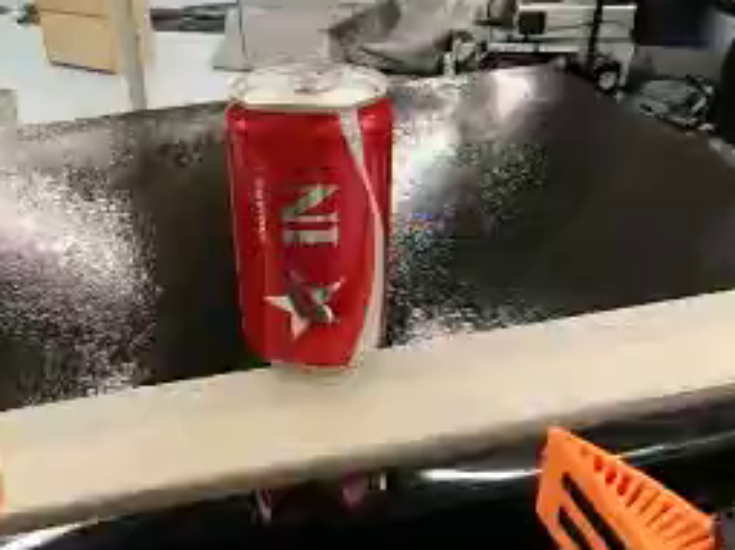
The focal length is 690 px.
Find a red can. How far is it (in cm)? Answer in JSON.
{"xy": [309, 128], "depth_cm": 21.3}
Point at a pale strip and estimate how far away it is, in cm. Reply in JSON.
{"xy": [200, 439], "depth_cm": 24.0}
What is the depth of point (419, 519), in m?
0.227
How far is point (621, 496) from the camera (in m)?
0.147
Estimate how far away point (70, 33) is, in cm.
350.2
